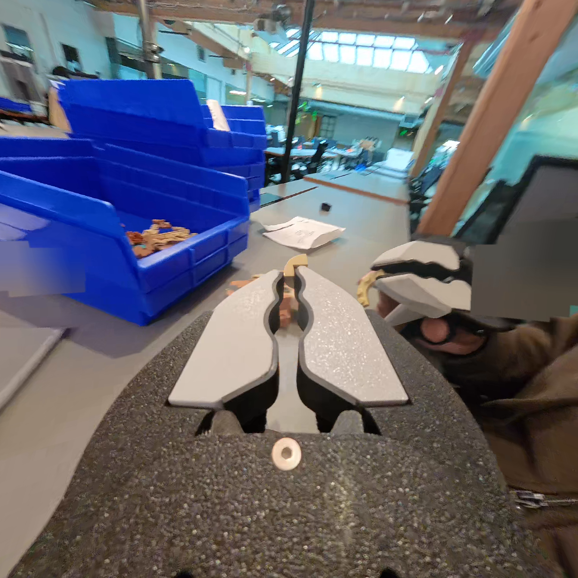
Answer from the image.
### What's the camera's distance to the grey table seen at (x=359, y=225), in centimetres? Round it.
99 centimetres.

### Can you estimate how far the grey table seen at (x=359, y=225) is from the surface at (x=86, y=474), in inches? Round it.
41 inches.

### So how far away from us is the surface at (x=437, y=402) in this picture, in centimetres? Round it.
6 centimetres.

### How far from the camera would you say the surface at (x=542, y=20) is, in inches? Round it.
41 inches.

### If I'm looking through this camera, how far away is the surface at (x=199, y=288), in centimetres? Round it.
32 centimetres.

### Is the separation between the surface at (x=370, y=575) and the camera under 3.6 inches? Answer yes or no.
Yes.

